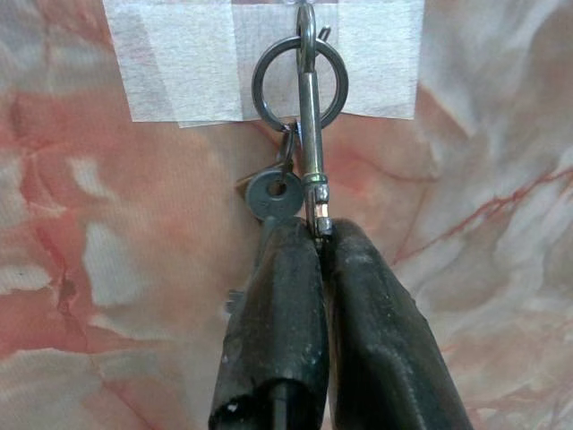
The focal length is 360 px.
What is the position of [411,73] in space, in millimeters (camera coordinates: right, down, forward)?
(47, -52, 135)

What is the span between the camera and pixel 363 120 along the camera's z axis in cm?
13.7

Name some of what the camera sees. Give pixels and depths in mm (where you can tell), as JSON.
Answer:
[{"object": "metal clasp", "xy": [312, 134], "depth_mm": 103}, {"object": "keys", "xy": [285, 170], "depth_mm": 120}, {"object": "round key ring", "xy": [298, 81]}]

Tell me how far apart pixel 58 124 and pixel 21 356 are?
0.091m

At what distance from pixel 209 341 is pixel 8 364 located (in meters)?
0.075

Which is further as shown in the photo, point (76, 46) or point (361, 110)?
point (361, 110)

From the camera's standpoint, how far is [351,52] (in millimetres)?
123

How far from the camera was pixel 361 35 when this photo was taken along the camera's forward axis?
0.398ft

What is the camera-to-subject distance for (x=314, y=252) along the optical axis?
75 mm

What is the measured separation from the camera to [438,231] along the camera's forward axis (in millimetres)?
183

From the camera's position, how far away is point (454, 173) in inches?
6.60

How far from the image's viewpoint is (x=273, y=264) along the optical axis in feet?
0.227

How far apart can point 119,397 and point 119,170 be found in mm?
108

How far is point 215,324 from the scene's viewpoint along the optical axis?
0.160 m

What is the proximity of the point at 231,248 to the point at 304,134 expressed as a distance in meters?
0.062

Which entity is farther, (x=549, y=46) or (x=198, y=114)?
(x=549, y=46)

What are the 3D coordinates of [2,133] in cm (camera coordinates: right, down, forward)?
(-8.0, -2.2, 10.2)

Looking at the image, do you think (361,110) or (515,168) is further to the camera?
(515,168)
